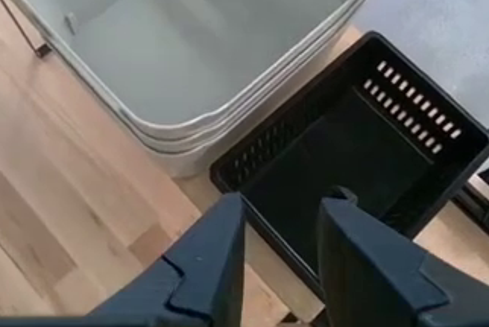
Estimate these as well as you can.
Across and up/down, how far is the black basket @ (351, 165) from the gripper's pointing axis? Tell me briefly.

It's 7.3 cm to the right and 9.4 cm down.

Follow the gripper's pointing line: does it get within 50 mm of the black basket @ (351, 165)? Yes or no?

no

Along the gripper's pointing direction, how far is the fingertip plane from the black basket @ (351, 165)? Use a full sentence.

The remaining forward travel before the fingers are even with the black basket @ (351, 165) is 23.2 cm.

